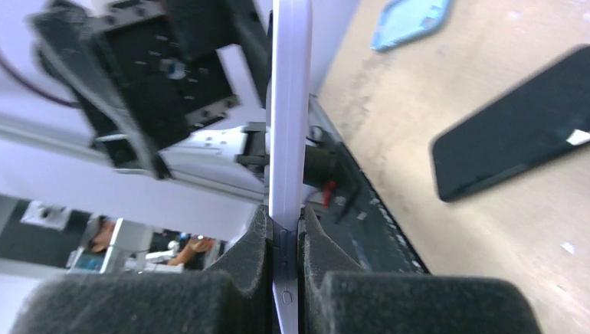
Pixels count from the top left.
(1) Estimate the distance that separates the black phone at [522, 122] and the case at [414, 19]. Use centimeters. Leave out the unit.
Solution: 25.2
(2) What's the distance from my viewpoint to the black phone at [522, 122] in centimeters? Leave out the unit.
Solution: 25.6
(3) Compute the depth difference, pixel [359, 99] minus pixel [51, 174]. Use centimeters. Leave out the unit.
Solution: -38.2
